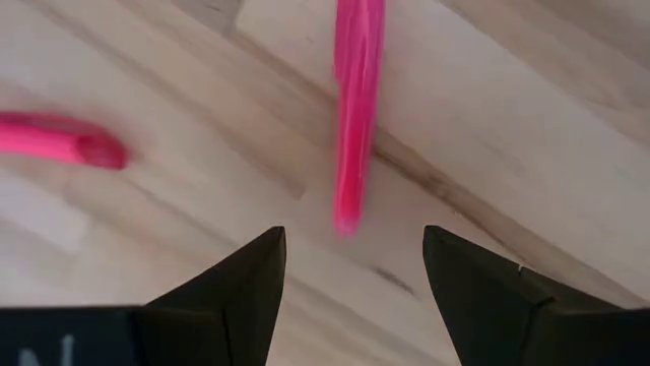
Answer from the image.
**Question:** The gripper must shift which way to line up with the pink marker located at [46, 136], left or right?
**Answer:** Left

**Question:** How far must I push the gripper forward so the fingertips line up with the pink marker located at [46, 136]?
**Answer:** Around 2.5 cm

